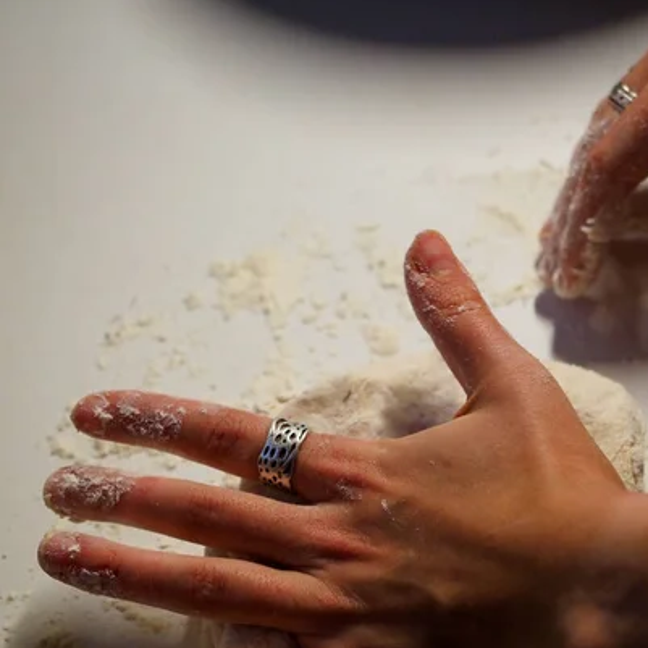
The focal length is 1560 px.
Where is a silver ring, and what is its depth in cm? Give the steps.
Position in the image: (280, 453)
Edge pixels: (270, 485), (290, 422)
Apparent size = √((290 - 270)² + (485 - 422)²) = 66 px
Actual size ≈ 2.0 cm
Depth = focal length · actual size / apparent size = 1560 · 2.0 / 66 = 47.3 cm
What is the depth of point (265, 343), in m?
0.561
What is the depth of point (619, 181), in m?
0.529
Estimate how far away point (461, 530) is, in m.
0.435
